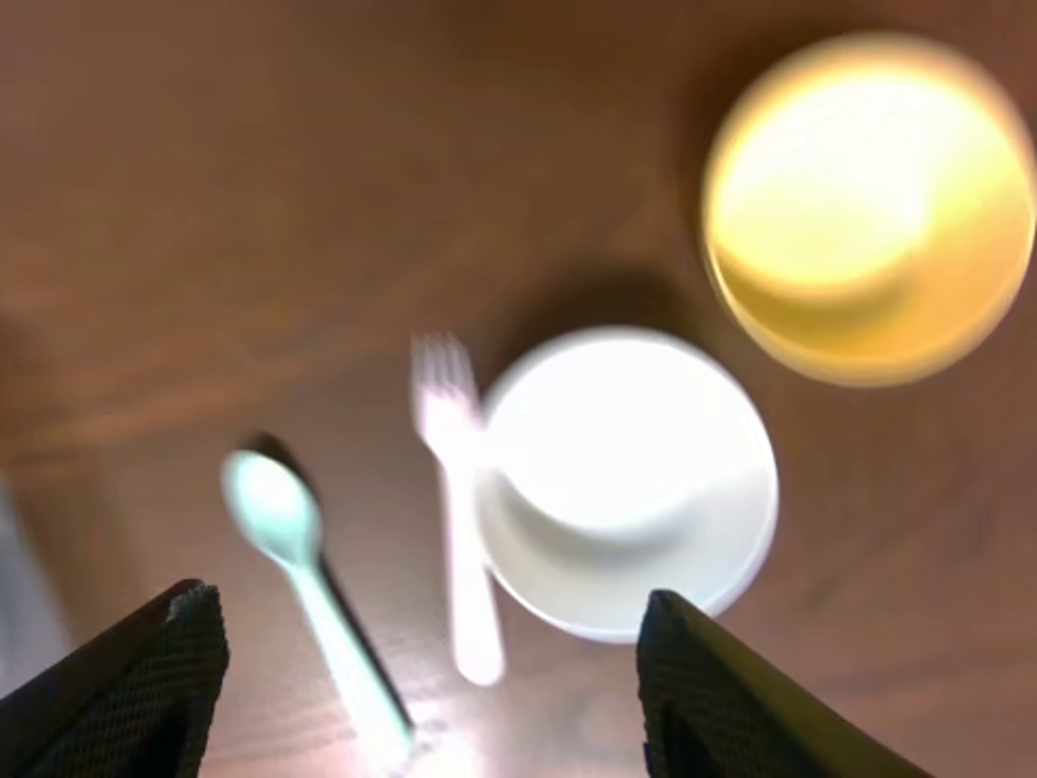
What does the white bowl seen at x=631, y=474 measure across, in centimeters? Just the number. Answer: 12.2
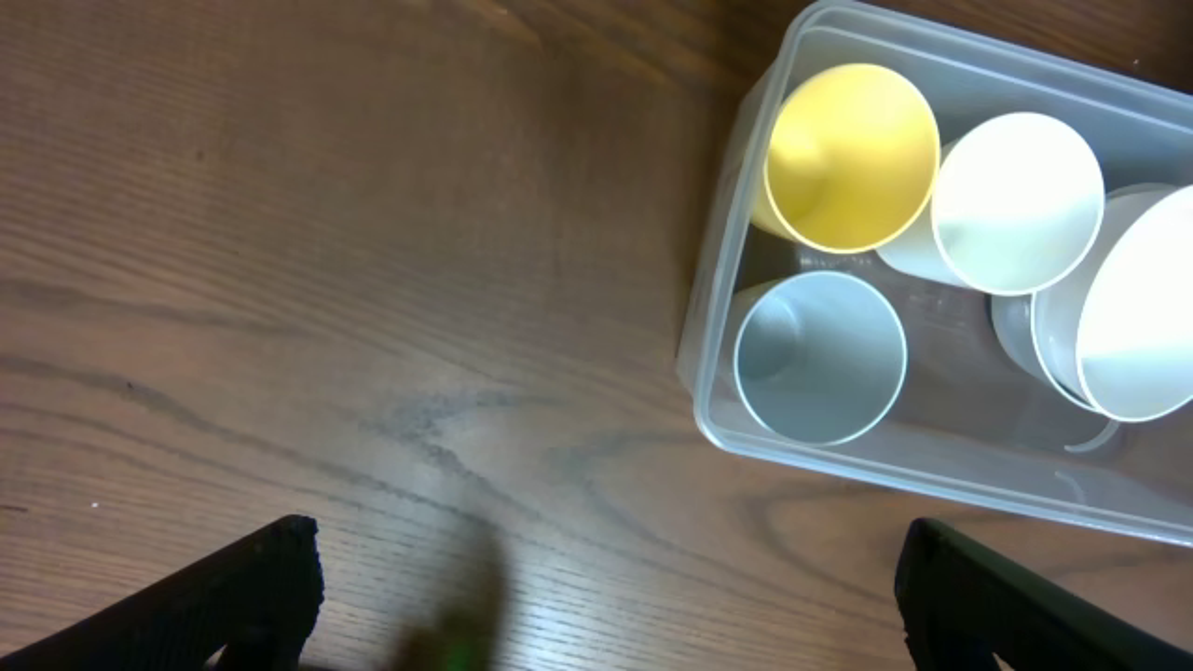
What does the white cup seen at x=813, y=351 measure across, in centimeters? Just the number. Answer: 7.9
